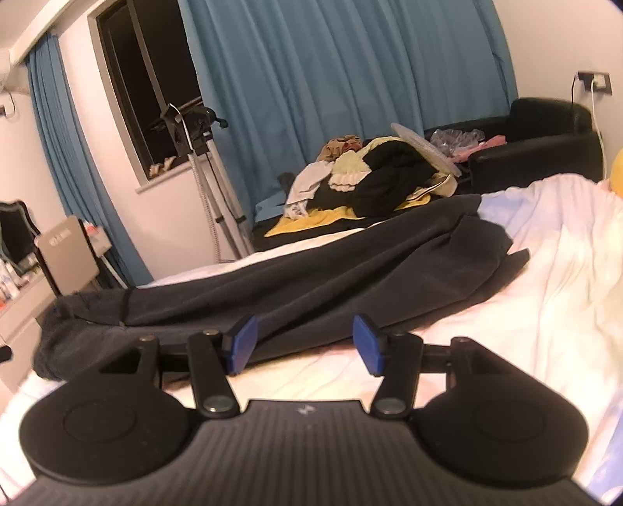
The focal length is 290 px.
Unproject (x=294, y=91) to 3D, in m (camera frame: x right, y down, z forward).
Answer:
(-0.059, -0.812, 1.310)

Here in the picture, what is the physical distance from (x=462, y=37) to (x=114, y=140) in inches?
86.03

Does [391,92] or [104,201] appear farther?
[104,201]

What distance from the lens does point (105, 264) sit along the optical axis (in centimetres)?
165.8

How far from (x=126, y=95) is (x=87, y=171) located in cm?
57.7

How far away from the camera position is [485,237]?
0.335m

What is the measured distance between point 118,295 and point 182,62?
1.532 metres

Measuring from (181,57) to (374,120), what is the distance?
1208 mm

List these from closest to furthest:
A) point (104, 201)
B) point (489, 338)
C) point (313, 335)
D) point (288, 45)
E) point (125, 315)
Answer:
1. point (489, 338)
2. point (313, 335)
3. point (125, 315)
4. point (288, 45)
5. point (104, 201)

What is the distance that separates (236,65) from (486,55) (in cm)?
135.5

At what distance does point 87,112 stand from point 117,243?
97.7 cm

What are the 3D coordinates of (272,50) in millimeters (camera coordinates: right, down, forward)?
(-168, -1018, 1200)

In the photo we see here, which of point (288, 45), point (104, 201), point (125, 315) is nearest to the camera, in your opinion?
point (125, 315)

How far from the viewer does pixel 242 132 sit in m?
1.403

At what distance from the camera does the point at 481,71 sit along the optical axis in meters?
1.128

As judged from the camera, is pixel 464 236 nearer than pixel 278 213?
Yes

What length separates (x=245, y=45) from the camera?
118.9 cm

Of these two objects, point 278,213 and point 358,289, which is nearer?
point 358,289

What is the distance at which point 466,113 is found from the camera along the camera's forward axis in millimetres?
1268

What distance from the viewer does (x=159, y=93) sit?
144.8 centimetres

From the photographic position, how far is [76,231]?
1.125 m

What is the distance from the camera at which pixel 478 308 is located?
31.2cm

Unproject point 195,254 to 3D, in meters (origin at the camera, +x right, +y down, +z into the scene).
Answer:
(-0.735, 0.017, 1.840)
